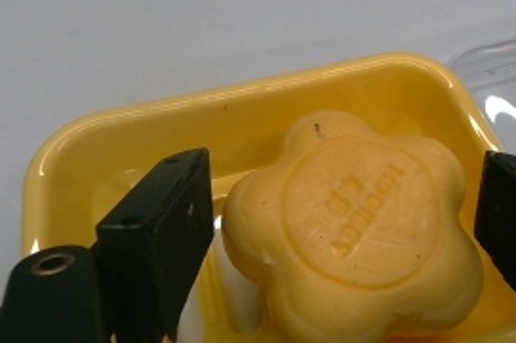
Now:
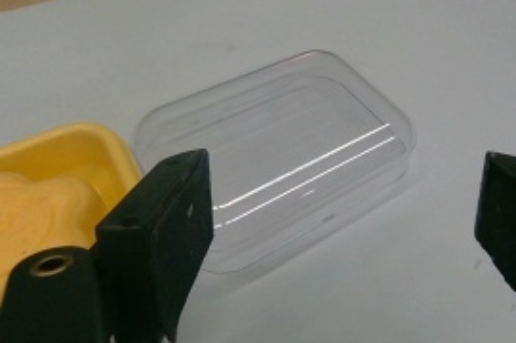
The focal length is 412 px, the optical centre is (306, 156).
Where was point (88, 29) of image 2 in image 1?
out of view
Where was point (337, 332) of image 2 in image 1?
out of view
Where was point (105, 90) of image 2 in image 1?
[370, 3]
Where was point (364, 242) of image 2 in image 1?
out of view
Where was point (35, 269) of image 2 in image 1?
on the gripper
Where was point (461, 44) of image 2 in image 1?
out of view
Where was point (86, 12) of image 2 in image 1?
out of view
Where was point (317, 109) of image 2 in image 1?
out of view
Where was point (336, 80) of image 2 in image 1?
out of view
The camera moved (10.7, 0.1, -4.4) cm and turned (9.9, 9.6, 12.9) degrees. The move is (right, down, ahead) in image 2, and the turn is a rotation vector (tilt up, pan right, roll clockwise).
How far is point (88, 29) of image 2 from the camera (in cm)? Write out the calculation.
In image 1: out of view, so can't triangulate
Depth ≈ 29.2 cm
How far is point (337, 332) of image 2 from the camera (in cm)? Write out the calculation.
In image 1: out of view, so can't triangulate
Depth ≈ 16.8 cm
